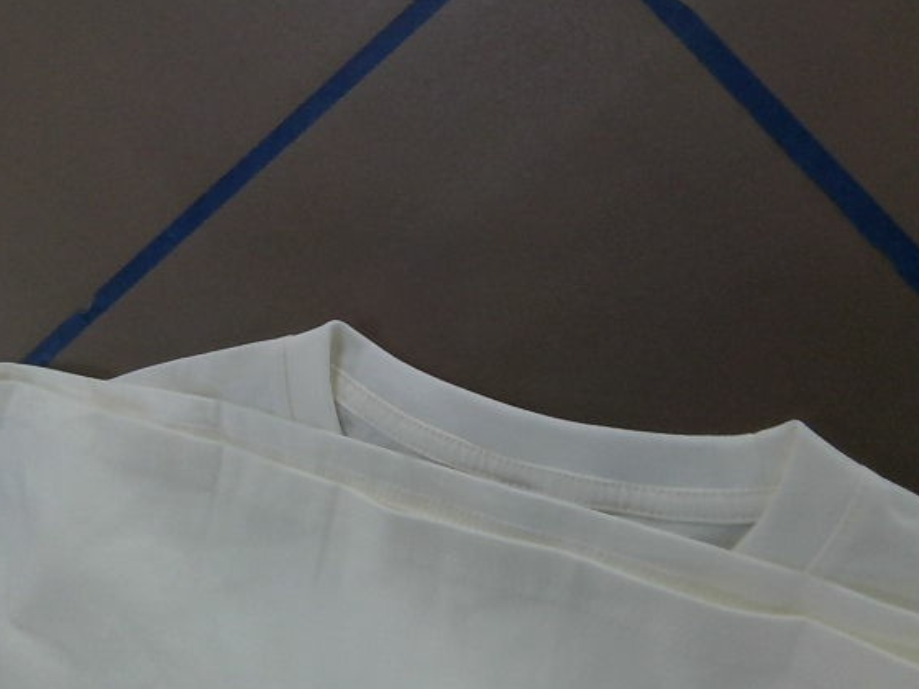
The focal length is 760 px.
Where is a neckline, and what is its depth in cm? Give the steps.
Pixel: (777, 479)
Endpoints: (288, 384), (849, 506)
Apparent size = √((849 − 288)² + (506 − 384)²) = 574 px
True size ≈ 20.0 cm
Distance = focal length × true size ÷ apparent size = 760 × 20.0 ÷ 574 = 26.5 cm
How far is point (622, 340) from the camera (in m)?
0.27
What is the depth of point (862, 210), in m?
0.25
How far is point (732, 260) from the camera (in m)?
0.26
